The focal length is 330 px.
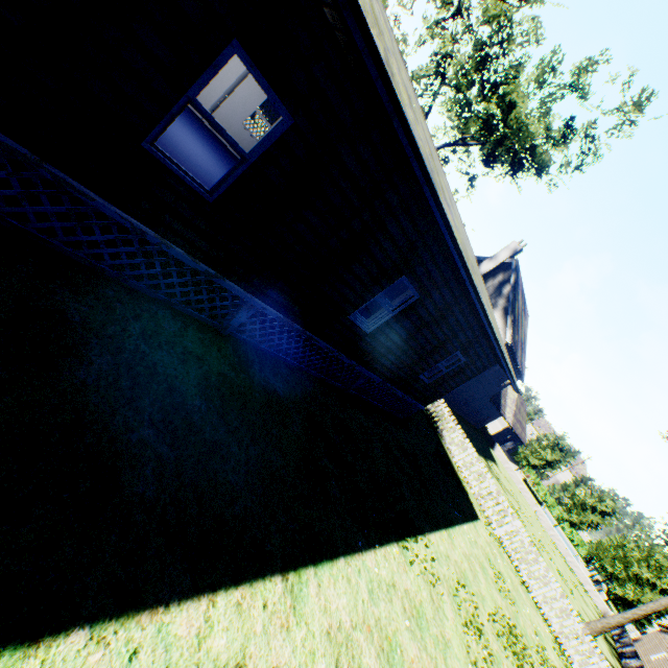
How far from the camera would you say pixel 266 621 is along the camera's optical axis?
3883 mm

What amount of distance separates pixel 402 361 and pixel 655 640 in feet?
188

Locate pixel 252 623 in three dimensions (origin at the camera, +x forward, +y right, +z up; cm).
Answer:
(373, -91, -323)

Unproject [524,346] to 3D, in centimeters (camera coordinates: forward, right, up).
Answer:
(3225, 1839, -116)

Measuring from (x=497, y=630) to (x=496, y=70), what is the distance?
96.2ft

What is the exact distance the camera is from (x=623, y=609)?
50625 millimetres

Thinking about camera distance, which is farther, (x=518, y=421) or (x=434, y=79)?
(x=518, y=421)

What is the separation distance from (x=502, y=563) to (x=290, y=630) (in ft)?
44.8

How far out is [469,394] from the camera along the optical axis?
30.6 m

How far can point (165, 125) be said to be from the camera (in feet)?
13.0

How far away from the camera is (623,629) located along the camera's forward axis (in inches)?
1120

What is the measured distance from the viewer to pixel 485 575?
36.7ft

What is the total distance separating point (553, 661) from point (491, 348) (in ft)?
36.6

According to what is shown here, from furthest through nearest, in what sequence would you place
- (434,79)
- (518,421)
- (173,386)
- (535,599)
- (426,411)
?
(518,421) > (434,79) > (426,411) > (535,599) > (173,386)

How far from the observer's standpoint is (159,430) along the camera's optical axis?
13.9 ft

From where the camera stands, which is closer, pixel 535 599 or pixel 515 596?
pixel 515 596

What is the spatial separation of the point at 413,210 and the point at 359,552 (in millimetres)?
6385

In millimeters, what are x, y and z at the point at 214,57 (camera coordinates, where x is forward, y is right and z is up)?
(3635, -1301, 3004)

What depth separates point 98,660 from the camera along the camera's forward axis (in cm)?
258

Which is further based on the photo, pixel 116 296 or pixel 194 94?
pixel 116 296

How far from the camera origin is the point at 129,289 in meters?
5.33

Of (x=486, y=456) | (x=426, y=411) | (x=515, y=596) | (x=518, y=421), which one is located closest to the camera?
(x=515, y=596)

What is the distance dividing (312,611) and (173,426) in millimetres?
3113
